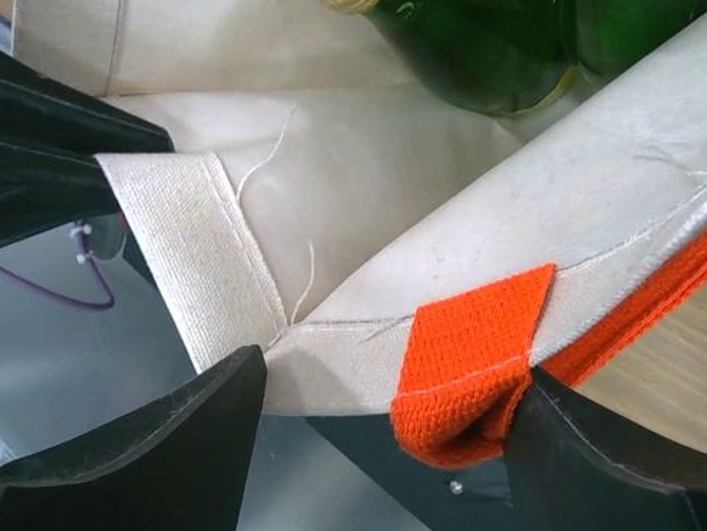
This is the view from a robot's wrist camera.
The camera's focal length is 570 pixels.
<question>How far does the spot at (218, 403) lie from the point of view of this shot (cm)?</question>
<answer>Roughly 11 cm.</answer>
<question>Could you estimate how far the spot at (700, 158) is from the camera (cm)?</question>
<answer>The camera is 12 cm from the spot at (700, 158).</answer>
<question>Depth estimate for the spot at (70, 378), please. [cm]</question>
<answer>The depth is 65 cm.</answer>
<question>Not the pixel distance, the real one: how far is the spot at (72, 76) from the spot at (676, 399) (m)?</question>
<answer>I get 0.32 m.</answer>
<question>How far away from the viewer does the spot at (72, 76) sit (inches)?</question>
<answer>7 in.</answer>
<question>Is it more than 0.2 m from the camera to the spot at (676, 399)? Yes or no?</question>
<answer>yes</answer>
